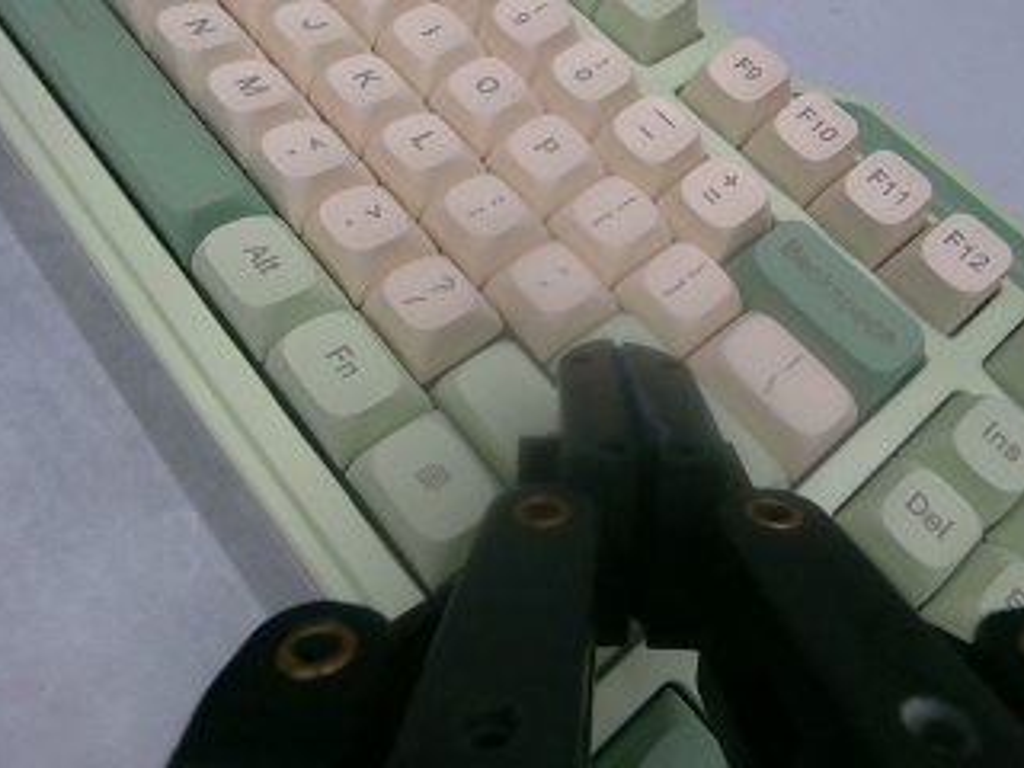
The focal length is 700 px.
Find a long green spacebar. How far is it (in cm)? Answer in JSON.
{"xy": [190, 187], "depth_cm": 11.8}
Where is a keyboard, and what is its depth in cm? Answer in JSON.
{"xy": [392, 193], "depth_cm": 12.9}
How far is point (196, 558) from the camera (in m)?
0.12
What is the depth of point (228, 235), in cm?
11.4
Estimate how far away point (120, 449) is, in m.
0.12
